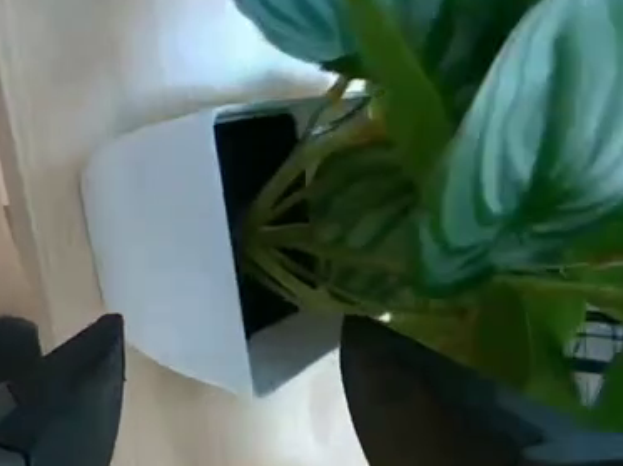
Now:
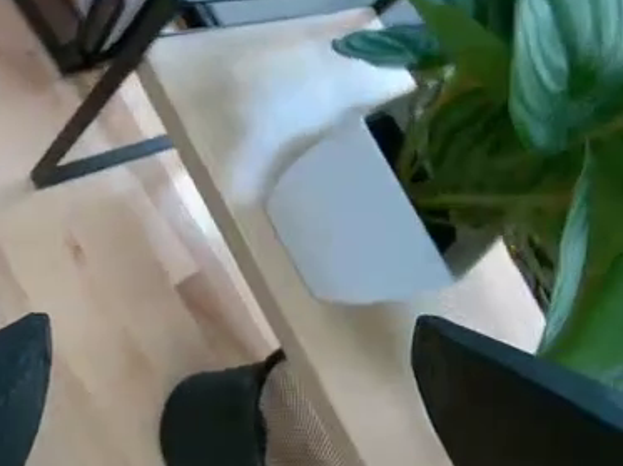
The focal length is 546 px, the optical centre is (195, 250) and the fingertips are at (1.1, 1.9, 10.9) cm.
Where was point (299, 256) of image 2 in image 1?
[101, 255]
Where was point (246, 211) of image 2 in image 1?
[51, 172]
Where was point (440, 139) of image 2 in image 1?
[332, 180]
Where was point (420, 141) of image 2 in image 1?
[308, 167]
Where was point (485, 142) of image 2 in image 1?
[390, 206]
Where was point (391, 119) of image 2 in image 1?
[290, 119]
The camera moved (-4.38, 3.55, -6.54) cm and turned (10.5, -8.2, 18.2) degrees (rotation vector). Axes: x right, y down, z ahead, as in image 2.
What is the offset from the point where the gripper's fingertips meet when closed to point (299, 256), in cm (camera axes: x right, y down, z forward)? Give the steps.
Match in image 1: (101, 255)
Lens distortion: small
Without the rotation = (101, 255) rotated by (-10.5, 8.2, -18.2) degrees = (200, 371)
Shift in y = 371 - 256 = 115 px
Pixels from centre = 371 - 250 = 121 px
Depth = (focal length · move down - pixels from centre · move ahead) / shift = (546 · 3.55 - 121 · (-6.54)) / 115 = (1938.3 - (-791.34)) / 115 = 2729.64 / 115 = 23.7 cm
Right of the camera = (x - centre x) · depth / focal length = (299 - 195) · 23.7 / 546 = 4.5 cm
Down from the camera = (y - centre y) · depth / focal length = (256 - 250) · 23.7 / 546 = 0.3 cm
From the fingertips = (right, down, depth) - fingertips = (4.5, 0.3, 23.7) - (1.1, 1.9, 10.9) = (3.4, -1.6, 12.8) cm
Would the fingertips close on that exact spot? no
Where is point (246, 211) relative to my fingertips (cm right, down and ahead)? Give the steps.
Match in image 1: (51, 172)
Lens distortion: small
Without the rotation = (51, 172) rotated by (-10.5, 8.2, -18.2) degrees = (130, 307)
Shift in x = 130 - 246 = -116 px
Pixels from centre = 130 - 195 = -65 px
Depth = (focal length · move right - pixels from centre · move ahead) / shift = (546 · (-4.38) - (-65) · (-6.54)) / (-116) = (-2391.48 - 425.1) / (-116) = -2816.58 / (-116) = 24.3 cm
Right of the camera = (x - centre x) · depth / focal length = (246 - 195) · 24.3 / 546 = 2.3 cm
Down from the camera = (y - centre y) · depth / focal length = (211 - 250) · 24.3 / 546 = -1.7 cm
From the fingertips = (right, down, depth) - fingertips = (2.3, -1.7, 24.3) - (1.1, 1.9, 10.9) = (1.2, -3.6, 13.4) cm
Would the fingertips close on that exact spot? no
